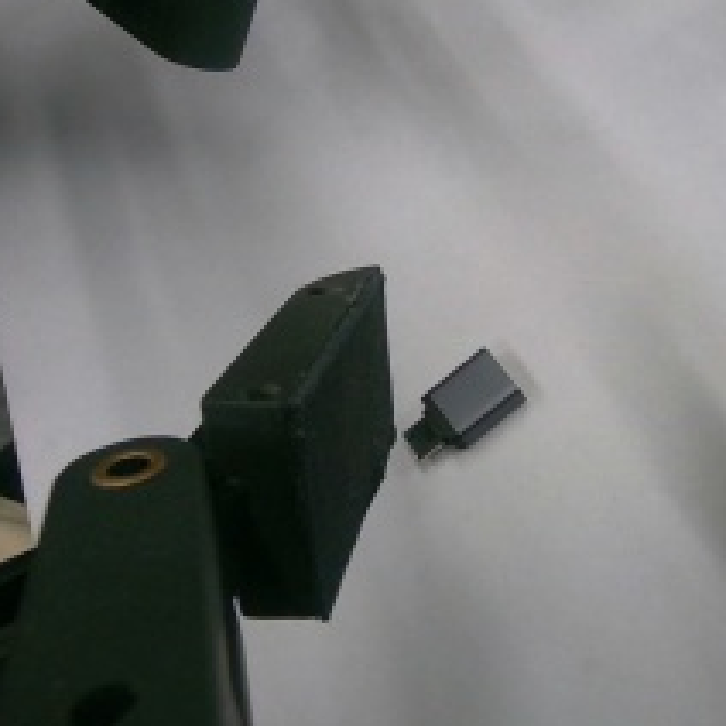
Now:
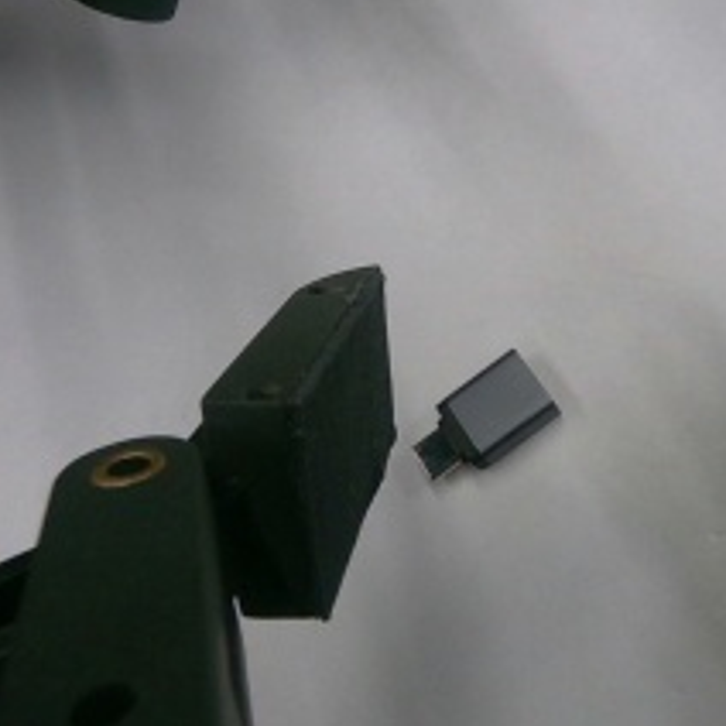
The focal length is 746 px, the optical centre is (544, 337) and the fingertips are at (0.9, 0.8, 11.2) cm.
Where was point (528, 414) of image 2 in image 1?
[499, 400]
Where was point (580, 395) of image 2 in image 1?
[544, 385]
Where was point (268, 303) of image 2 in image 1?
[275, 306]
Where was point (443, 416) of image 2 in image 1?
[427, 406]
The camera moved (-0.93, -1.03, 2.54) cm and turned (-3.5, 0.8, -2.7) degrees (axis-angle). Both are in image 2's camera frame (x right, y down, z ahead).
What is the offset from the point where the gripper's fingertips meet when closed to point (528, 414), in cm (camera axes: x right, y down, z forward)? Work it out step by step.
Same point in image 1: (499, 400)
Lens distortion: small
Without the rotation = (499, 400) rotated by (3.5, -0.8, 2.7) degrees = (487, 352)
Disparity in y = 352 - 414 = -62 px
Pixels from centre = 352 - 337 = 15 px
Depth = (focal length * move down - pixels from centre * move ahead) / disparity = (746 * (-1.03) - 15 * 2.54) / (-62) = (-768.38 - 38.1) / (-62) = -806.48 / (-62) = 13.0 cm
Right of the camera = (x - centre x) * depth / focal length = (528 - 544) * 13.0 / 746 = -0.3 cm
Down from the camera = (y - centre y) * depth / focal length = (414 - 337) * 13.0 / 746 = 1.3 cm
Offset = (right, down, depth) - fingertips = (-0.3, 1.3, 13.0) - (0.9, 0.8, 11.2) = (-1.2, 0.5, 1.8) cm
Would closing now pinch that exact spot? no
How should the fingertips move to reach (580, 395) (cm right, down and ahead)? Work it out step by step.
Same point in image 1: (544, 385)
Lens distortion: small
Without the rotation = (544, 385) rotated by (3.5, -0.8, 2.7) degrees = (532, 339)
Disparity in y = 339 - 395 = -56 px
Pixels from centre = 339 - 337 = 2 px
Depth = (focal length * move down - pixels from centre * move ahead) / disparity = (746 * (-1.03) - 2 * 2.54) / (-56) = (-768.38 - 5.08) / (-56) = -773.46 / (-56) = 13.8 cm
Right of the camera = (x - centre x) * depth / focal length = (580 - 544) * 13.8 / 746 = 0.7 cm
Down from the camera = (y - centre y) * depth / focal length = (395 - 337) * 13.8 / 746 = 1.1 cm
Offset = (right, down, depth) - fingertips = (0.7, 1.1, 13.8) - (0.9, 0.8, 11.2) = (-0.2, 0.3, 2.6) cm
Would closing now pinch that exact spot? no
